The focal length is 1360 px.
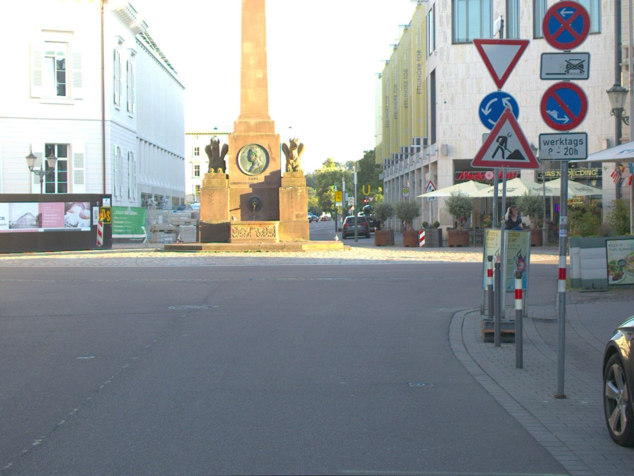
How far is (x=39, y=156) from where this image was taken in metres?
69.5

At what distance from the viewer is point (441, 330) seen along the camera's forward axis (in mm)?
17723

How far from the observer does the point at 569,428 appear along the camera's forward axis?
9.91 m

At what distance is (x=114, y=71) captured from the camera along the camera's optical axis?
71518 mm

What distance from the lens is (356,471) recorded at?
825 centimetres

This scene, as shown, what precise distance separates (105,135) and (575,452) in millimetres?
64111

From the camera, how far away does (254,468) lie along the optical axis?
330 inches

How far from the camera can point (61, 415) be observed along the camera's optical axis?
1034 cm

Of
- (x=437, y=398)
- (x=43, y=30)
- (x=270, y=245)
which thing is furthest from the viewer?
(x=43, y=30)

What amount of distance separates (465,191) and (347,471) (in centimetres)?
5449

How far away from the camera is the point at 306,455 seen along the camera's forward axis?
873cm

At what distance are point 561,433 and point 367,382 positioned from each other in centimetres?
317

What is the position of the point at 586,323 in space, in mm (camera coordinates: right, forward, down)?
(3799, 19197, 1194)

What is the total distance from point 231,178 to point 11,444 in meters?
36.2

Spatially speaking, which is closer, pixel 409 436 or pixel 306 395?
pixel 409 436

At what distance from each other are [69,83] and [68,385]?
197ft

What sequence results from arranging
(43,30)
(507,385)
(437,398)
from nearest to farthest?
1. (437,398)
2. (507,385)
3. (43,30)

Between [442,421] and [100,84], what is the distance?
207 feet

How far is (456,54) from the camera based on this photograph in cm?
7155

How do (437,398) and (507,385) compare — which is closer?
(437,398)

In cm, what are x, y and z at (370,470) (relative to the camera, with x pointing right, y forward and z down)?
(33, 830, 141)

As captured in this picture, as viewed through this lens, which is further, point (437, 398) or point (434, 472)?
point (437, 398)

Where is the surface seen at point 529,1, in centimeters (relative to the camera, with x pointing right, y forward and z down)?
(1090, 6985, -1205)
